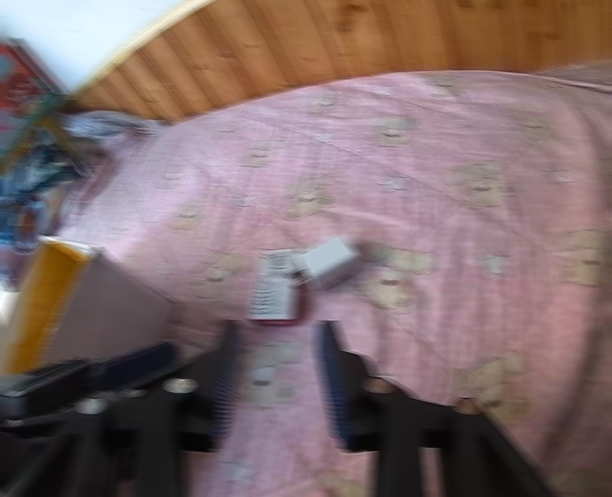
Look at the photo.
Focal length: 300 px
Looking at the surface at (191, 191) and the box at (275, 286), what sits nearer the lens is the box at (275, 286).
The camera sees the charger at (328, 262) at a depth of 238 mm.
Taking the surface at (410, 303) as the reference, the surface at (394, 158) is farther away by 85 mm.
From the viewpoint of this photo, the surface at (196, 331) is 274 mm away.
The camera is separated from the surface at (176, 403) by 66 mm.
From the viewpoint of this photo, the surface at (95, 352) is 204 mm away.
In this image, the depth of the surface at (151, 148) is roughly 577 mm.
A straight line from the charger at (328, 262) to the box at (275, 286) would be 50 mm long.
